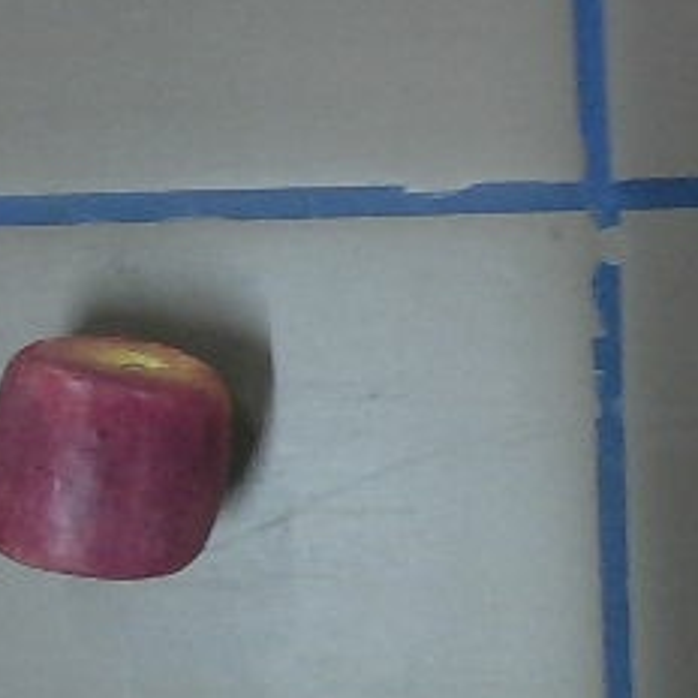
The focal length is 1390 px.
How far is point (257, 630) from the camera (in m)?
0.485
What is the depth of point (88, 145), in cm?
45.6
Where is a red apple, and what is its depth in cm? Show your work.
Location: (109, 431)
Edges: (87, 576), (121, 338)
Apparent size = √((121 - 87)² + (576 - 338)²) = 240 px
Physical size ≈ 7.5 cm
Depth = focal length × physical size / apparent size = 1390 × 7.5 / 240 = 43.4 cm
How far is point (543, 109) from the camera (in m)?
0.446
